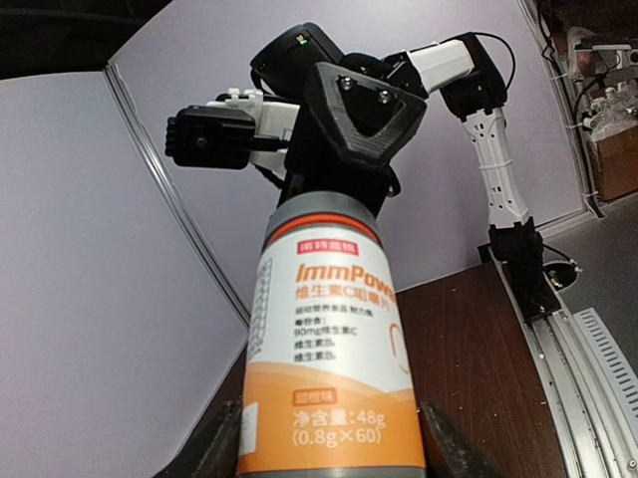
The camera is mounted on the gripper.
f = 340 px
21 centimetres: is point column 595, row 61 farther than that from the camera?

Yes.

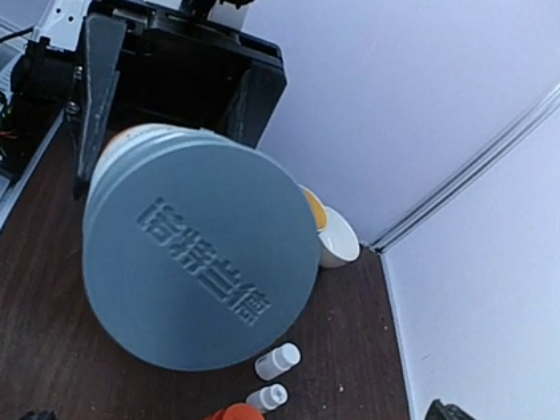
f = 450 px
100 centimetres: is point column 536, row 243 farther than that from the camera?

No.

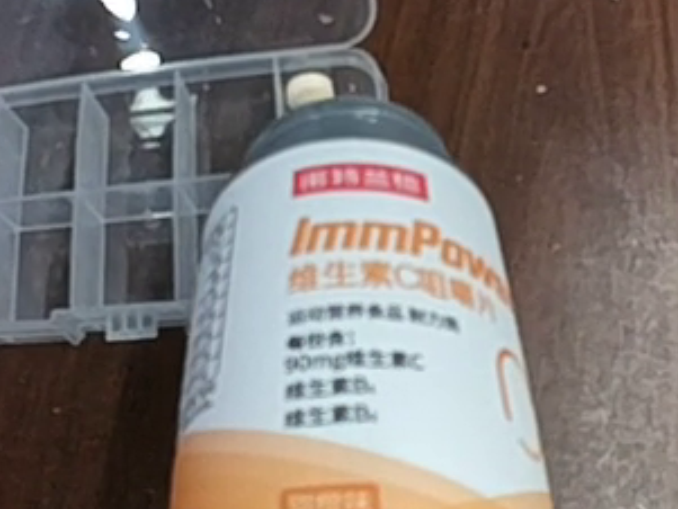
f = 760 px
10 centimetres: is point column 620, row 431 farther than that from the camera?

Yes.

